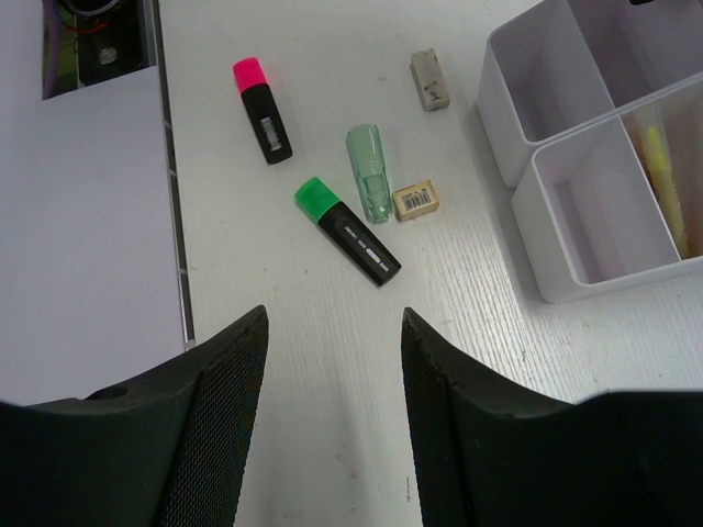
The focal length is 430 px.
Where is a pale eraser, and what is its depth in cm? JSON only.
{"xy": [428, 76], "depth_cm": 36.5}
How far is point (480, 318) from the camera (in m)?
0.322
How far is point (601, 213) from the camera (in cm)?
29.7
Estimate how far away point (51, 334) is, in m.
0.370
